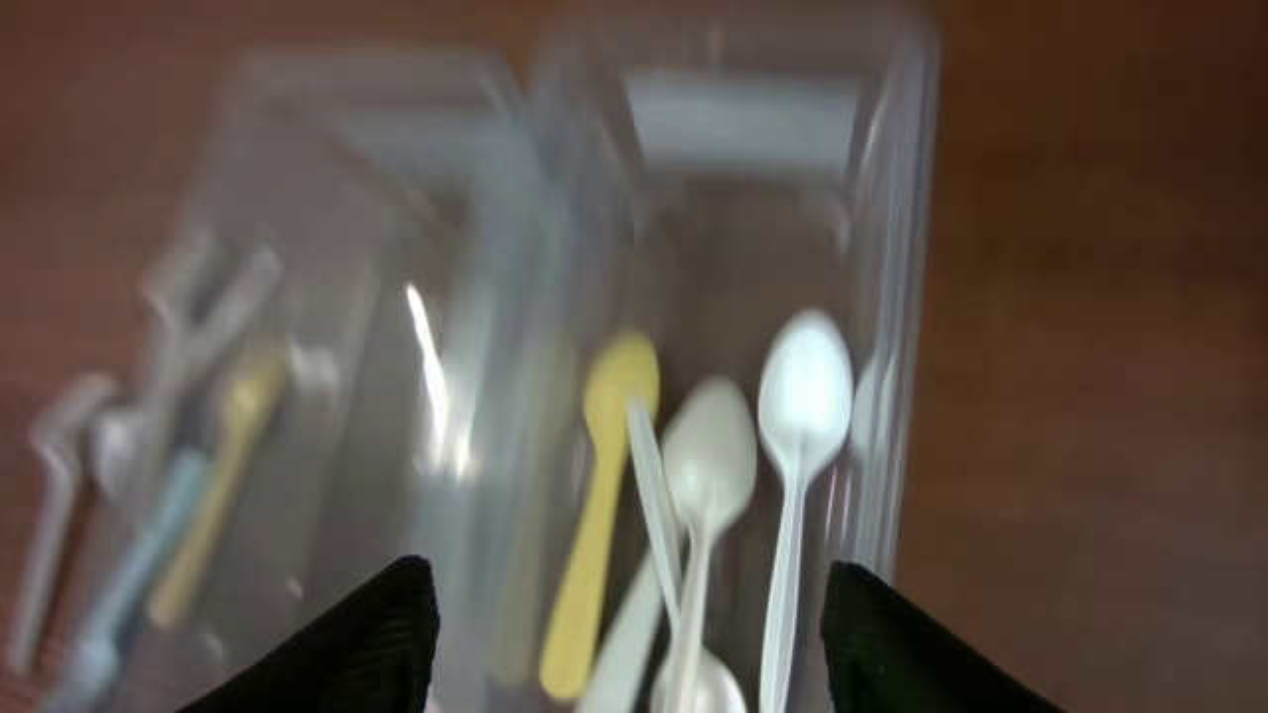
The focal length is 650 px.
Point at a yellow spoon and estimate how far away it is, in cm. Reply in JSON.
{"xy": [262, 377], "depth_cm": 34.6}
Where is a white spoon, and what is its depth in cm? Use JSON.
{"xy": [807, 379], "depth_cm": 26.2}
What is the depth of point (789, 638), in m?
0.254
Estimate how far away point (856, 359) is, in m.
0.279
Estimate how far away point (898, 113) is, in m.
0.296
